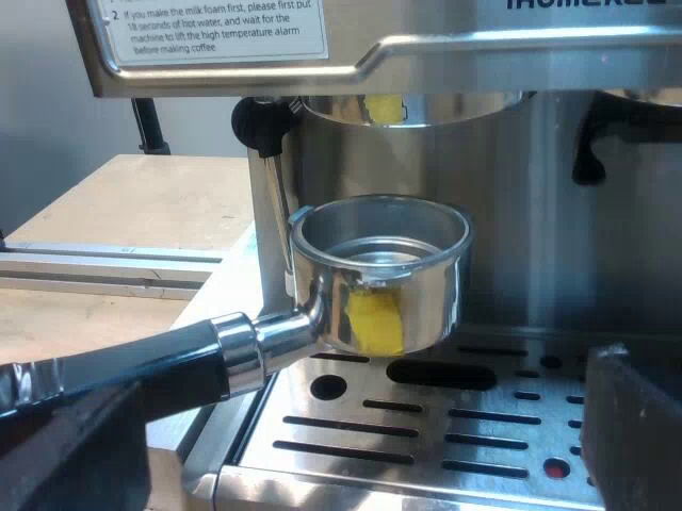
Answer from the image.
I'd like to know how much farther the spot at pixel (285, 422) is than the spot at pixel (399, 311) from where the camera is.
Approximately 122 mm.

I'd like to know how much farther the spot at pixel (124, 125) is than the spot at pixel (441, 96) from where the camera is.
Approximately 994 mm.

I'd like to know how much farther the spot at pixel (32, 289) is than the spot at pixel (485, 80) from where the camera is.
Approximately 364 mm.

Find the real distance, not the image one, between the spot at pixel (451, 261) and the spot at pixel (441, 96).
Approximately 54 mm.

